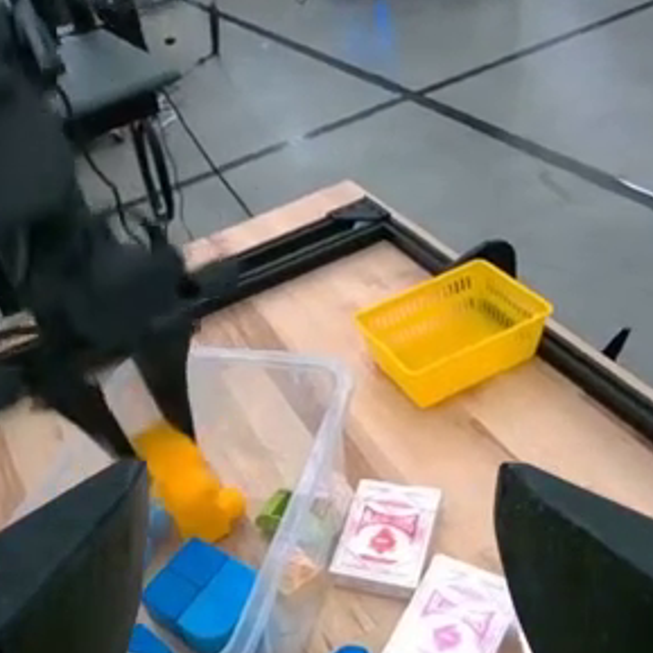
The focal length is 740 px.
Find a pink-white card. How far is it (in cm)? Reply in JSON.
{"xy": [378, 563], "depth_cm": 54.2}
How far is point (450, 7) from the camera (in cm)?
423.0
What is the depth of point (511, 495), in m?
0.101
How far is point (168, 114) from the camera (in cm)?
380.1
